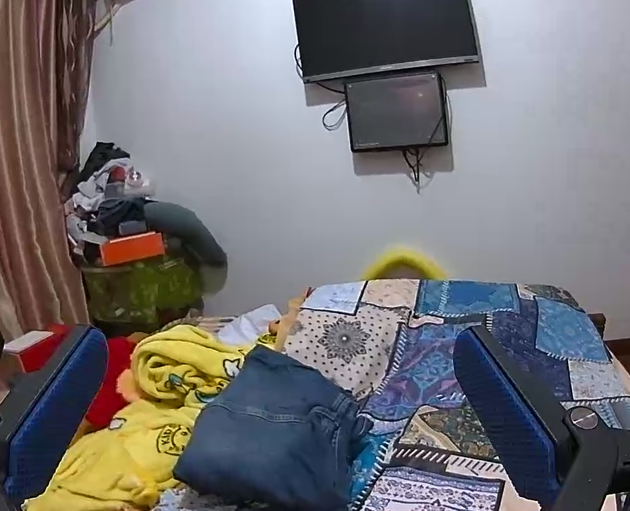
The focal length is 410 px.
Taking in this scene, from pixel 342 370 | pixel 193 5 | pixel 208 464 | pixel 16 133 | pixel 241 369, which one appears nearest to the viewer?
pixel 208 464

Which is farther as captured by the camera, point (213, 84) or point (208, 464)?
point (213, 84)

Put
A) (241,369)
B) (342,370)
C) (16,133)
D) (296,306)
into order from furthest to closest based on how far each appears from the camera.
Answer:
(16,133) → (296,306) → (342,370) → (241,369)

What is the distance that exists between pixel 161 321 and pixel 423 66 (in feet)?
4.991

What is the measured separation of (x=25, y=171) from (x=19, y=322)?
712 millimetres

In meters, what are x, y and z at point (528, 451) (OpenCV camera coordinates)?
(0.052, 0.048, 0.082)

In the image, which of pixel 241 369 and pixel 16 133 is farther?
pixel 16 133

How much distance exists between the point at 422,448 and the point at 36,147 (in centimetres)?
199.5

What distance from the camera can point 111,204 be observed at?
1678 mm

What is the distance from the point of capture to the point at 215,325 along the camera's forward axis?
1.301 meters

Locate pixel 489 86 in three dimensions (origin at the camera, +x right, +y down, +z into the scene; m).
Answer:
(0.698, -0.638, 1.404)

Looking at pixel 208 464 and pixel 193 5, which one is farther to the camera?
pixel 193 5

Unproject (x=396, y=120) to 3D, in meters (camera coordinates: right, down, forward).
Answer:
(0.319, -0.510, 1.498)

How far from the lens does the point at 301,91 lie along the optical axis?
1657 millimetres

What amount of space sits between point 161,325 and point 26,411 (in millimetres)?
1775

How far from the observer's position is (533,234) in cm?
150.1

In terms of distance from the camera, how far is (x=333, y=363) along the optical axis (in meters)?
0.820

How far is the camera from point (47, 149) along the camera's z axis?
1.672 metres

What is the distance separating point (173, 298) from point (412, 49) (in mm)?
1481

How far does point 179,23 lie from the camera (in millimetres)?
1752

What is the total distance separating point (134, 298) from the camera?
5.404ft

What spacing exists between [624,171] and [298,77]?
1.452 metres

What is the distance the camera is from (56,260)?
1.659 m
